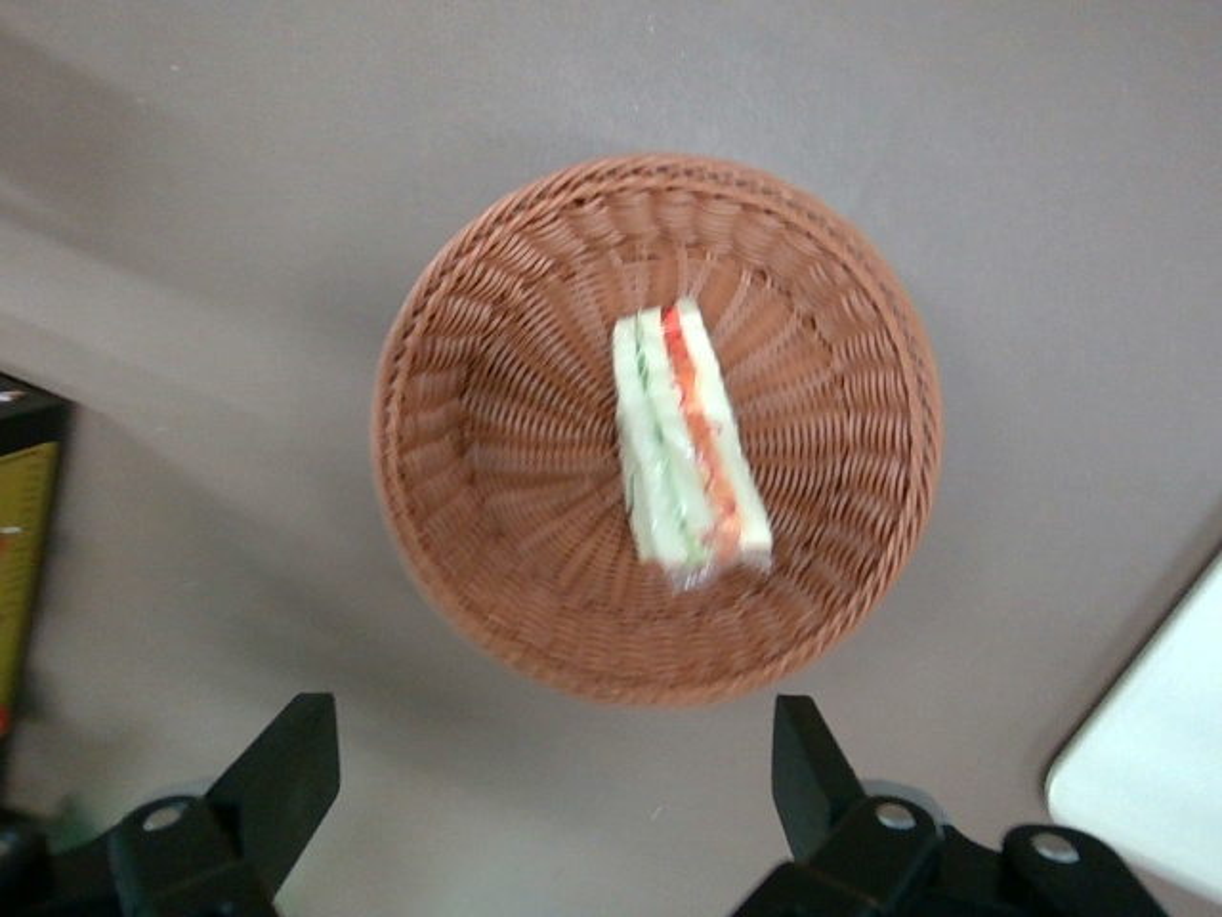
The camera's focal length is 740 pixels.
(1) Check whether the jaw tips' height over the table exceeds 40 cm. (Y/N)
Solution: N
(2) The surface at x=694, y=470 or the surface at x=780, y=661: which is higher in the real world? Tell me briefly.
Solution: The one that's higher is the surface at x=694, y=470.
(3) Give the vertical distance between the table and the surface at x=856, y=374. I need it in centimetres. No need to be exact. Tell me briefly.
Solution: The surface at x=856, y=374 is 2 cm above the table.
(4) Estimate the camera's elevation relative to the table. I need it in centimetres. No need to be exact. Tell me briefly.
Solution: The lens's height over the table is 42 cm.
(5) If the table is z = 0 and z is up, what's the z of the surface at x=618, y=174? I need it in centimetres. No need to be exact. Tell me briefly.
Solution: Relative to the table, the height of the surface at x=618, y=174 is 5 cm.
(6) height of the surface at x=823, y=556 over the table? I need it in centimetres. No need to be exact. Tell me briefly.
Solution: Relative to the table, the height of the surface at x=823, y=556 is 2 cm.
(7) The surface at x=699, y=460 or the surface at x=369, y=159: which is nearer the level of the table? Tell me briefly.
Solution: The one that's lower is the surface at x=369, y=159.
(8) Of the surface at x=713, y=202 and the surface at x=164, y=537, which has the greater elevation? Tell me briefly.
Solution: The one that's higher is the surface at x=713, y=202.
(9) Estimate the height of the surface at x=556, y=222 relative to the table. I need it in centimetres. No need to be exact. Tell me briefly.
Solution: Measured up from the table, the surface at x=556, y=222 is at 4 cm.
